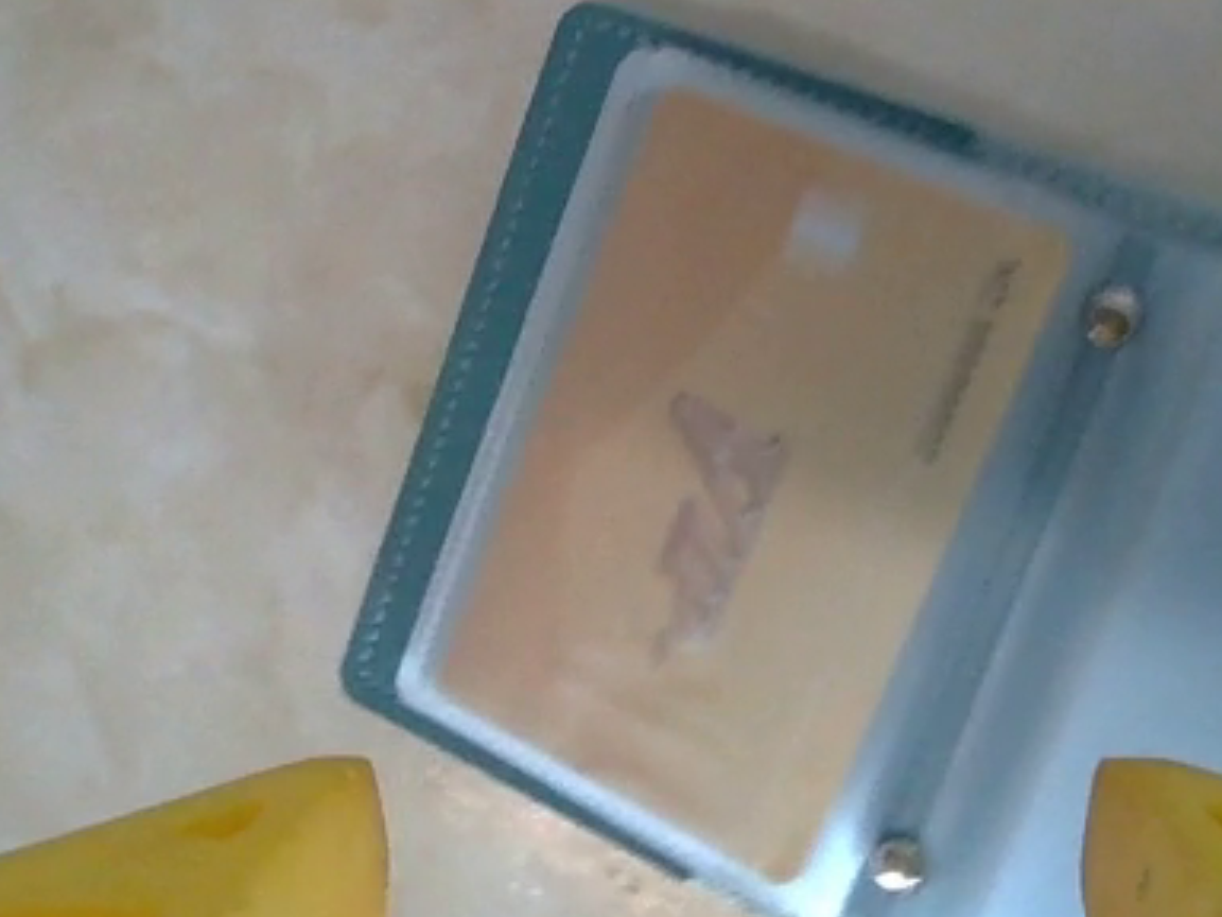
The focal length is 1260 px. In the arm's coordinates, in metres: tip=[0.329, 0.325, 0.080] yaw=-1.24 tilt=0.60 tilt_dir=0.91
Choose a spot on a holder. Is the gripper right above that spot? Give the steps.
Holder: pixel (1080, 526)
Spot straight below the gripper: (904, 665)
Gap right in the image ~ 0.020 m
Gap up in the image ~ 0.016 m
Image right, in the arm's axes = (cos(yaw), sin(yaw)) = (cos(-1.24), sin(-1.24)) = (0.325, -0.946)
Image up, in the arm's axes = (-sin(yaw), cos(yaw)) = (0.946, 0.325)
Move = gap right * image right + gap up * image up = 0.020 * (0.325, -0.946) + 0.016 * (0.946, 0.325) = (0.022, -0.014) m
New position = tip + move = (0.329, 0.325) + (0.022, -0.014) = (0.351, 0.311) m
Distance to move = sqrt(0.022**2 + (-0.014)**2) = 0.026 m
Lined up (within 0.02 m)? 0.026 >= 0.02, so no
